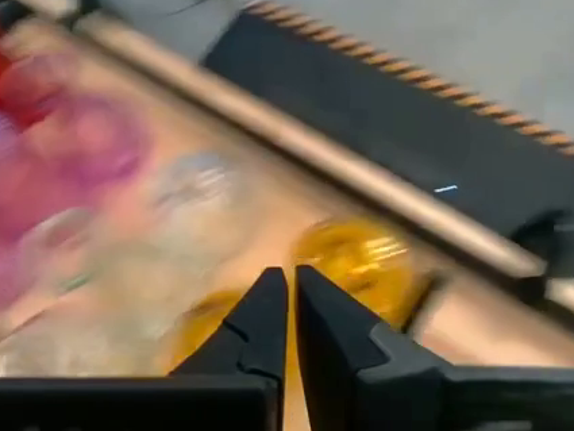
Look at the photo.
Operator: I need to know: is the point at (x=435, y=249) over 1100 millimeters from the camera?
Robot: No
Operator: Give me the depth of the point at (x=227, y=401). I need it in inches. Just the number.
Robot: 1.3
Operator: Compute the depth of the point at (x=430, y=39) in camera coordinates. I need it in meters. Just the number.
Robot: 1.219
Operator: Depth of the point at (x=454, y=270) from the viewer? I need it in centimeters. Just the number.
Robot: 43.2
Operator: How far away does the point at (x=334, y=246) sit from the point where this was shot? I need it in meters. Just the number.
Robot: 0.206
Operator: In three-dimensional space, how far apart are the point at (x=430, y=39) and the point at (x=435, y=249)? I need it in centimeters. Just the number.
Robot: 96.3
